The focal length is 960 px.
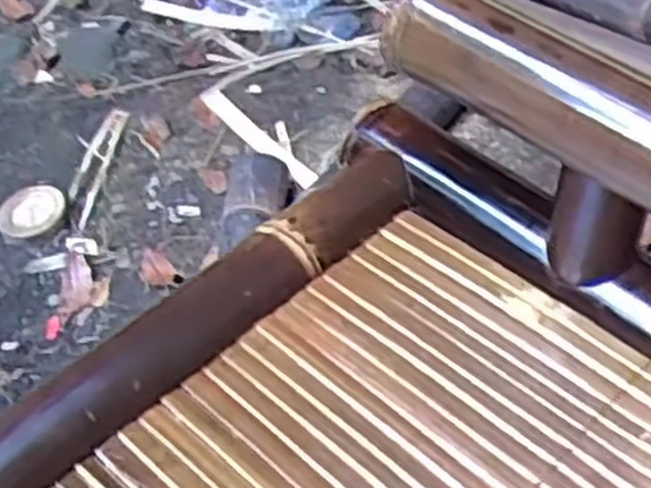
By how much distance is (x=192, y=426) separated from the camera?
25.87 inches

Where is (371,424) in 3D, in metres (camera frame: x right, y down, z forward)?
(0.031, 0.122, 0.652)

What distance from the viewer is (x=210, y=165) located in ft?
4.336

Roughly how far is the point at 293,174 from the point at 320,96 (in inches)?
6.00

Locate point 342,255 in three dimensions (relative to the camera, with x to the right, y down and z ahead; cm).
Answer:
(1.4, 0.9, 74.9)

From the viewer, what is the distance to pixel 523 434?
0.649 metres

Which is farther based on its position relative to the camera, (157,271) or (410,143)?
(157,271)

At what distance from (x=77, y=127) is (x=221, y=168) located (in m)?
0.229

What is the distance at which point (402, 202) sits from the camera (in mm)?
770

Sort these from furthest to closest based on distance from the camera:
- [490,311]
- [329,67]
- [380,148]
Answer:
[329,67], [380,148], [490,311]

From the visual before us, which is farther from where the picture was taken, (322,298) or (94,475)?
(322,298)

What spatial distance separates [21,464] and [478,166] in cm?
41.2

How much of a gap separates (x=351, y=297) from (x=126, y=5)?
1.043 m

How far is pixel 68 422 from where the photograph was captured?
64.1 centimetres

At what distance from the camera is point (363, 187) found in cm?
75.3

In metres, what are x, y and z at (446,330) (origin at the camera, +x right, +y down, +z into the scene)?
(0.090, 0.064, 0.707)

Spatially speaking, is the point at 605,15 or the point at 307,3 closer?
the point at 605,15

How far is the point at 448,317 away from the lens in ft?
2.348

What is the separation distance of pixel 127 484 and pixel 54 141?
84.5 centimetres

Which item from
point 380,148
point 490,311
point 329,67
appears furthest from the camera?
point 329,67

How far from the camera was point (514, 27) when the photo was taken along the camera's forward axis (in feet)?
2.060

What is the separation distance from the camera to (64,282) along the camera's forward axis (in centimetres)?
122.5

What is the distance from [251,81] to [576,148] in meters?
0.881
